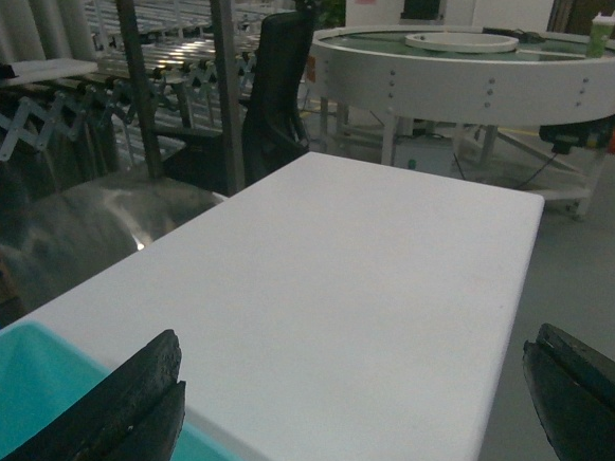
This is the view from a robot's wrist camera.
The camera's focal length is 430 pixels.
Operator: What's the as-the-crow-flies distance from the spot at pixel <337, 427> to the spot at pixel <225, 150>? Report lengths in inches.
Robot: Approximately 40.0 in.
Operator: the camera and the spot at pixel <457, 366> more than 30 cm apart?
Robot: Yep
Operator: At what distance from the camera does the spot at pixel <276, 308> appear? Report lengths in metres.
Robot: The camera is 0.502 m from the spot at pixel <276, 308>.
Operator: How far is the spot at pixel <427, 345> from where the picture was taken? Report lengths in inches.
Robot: About 17.5 in from the camera.
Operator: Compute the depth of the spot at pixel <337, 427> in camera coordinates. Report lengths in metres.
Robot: Somewhere near 0.359 m.
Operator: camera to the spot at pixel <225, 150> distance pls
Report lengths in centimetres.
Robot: 125.6 cm or so.
